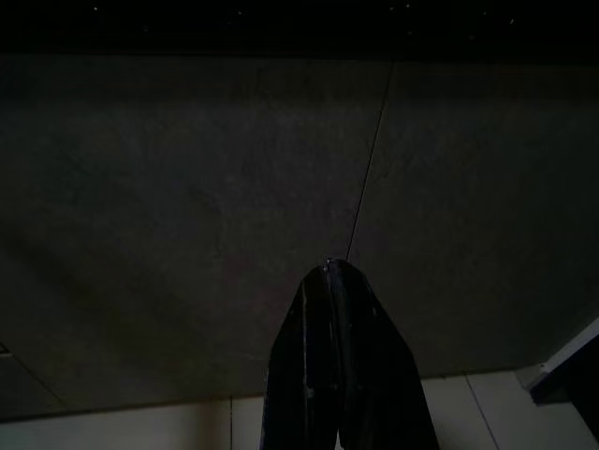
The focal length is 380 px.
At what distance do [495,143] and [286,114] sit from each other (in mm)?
221

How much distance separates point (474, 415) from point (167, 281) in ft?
2.429

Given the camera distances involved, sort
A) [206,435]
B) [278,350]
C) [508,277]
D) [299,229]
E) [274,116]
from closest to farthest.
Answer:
[278,350] → [274,116] → [299,229] → [508,277] → [206,435]

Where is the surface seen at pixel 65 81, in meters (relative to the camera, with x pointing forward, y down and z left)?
(0.288, -0.106, 0.175)

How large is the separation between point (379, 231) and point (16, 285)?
0.429 metres

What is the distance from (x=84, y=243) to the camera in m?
0.405

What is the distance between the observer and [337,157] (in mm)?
373

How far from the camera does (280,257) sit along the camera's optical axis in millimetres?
462

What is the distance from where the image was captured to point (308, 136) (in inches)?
13.82

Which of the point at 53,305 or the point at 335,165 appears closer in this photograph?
the point at 335,165

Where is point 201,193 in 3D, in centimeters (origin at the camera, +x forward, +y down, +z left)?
(38.0, -2.7, 9.4)

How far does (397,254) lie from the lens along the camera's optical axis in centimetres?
49.1

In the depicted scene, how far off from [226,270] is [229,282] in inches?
0.94

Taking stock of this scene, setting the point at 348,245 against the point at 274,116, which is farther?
the point at 348,245

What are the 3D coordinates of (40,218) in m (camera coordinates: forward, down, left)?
(0.376, -0.002, 0.254)

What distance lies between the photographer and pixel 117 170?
348 millimetres

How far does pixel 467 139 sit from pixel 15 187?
1.427 feet

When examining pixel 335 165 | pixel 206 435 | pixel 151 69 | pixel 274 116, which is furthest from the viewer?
pixel 206 435

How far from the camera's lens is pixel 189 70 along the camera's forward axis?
0.294 m

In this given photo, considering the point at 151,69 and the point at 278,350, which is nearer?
the point at 278,350

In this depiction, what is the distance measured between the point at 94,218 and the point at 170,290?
0.452ft

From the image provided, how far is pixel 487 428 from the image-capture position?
801 millimetres

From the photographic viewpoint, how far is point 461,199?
436mm
